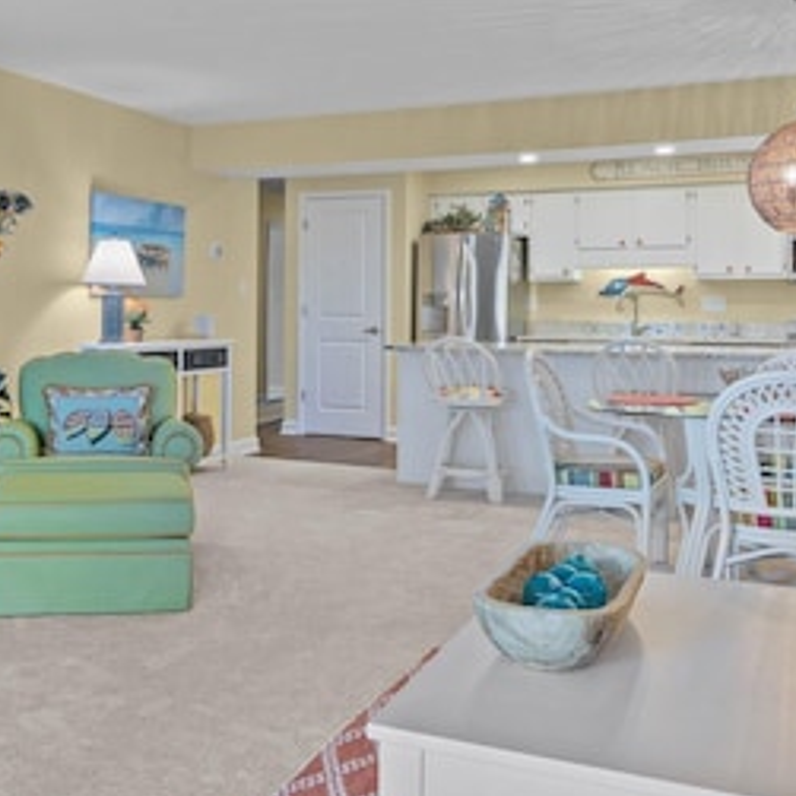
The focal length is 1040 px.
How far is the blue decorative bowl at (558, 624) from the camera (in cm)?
184.4
